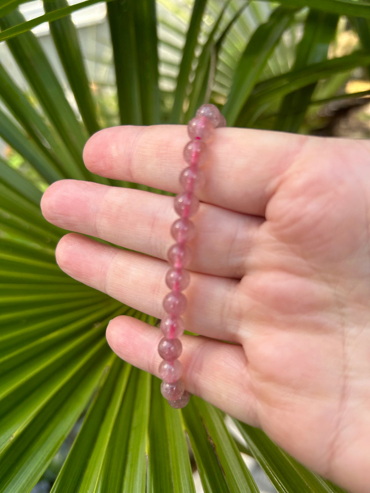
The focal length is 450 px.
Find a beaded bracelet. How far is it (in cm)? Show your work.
Pixel: (182, 252)
Opposite edges: (170, 405), (205, 104)
Apparent size = sqrt((205 - 170)^2 + (405 - 104)^2) = 303 px
Physical size: about 9.3 cm
Depth = focal length * physical size / apparent size = 450 * 9.3 / 303 = 13.8 cm
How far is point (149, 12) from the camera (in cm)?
15.4
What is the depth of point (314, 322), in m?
0.132
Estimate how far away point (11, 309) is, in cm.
14.7
